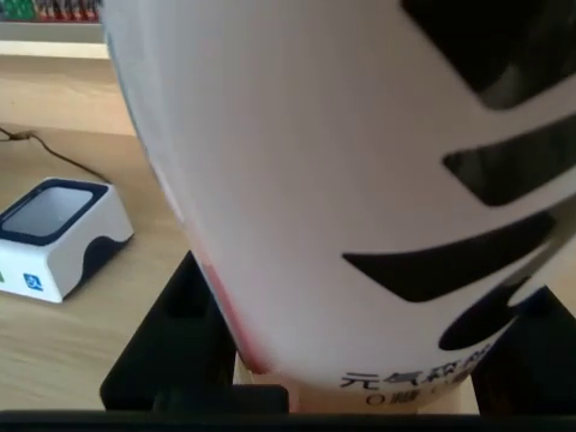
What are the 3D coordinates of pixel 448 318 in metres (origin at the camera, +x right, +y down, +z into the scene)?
(0.025, 0.016, 0.059)

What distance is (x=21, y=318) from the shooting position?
0.36 metres

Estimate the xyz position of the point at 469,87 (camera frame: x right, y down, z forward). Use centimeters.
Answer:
(1.8, -1.3, 3.7)

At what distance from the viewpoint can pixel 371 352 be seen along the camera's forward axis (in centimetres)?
6.5

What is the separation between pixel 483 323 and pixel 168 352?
0.183 feet

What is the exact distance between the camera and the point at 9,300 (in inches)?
14.90

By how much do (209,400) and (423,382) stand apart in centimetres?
3.9

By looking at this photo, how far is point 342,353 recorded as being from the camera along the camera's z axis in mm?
66

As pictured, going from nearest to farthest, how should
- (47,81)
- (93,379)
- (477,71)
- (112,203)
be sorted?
1. (477,71)
2. (93,379)
3. (112,203)
4. (47,81)

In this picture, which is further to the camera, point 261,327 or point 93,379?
point 93,379

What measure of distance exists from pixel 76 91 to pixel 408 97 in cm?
74.5

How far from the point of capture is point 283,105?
3.9 centimetres

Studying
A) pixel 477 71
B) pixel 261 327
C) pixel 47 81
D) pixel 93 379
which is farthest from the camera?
pixel 47 81

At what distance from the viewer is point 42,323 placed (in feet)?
1.16

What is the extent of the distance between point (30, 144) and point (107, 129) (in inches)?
4.91

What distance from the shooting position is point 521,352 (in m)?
0.07

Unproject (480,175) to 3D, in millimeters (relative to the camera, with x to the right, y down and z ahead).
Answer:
(22, -4, 43)

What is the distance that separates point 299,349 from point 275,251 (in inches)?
0.94

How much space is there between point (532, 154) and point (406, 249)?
0.059 ft

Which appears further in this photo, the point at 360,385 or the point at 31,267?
the point at 31,267

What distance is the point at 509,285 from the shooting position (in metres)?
0.06

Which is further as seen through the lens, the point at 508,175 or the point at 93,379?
the point at 93,379

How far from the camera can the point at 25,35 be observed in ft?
1.85
